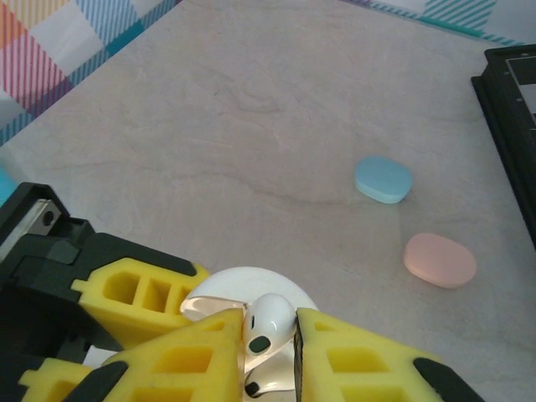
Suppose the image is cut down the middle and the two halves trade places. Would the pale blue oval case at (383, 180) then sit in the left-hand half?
yes
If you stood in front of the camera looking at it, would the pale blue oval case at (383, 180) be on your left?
yes
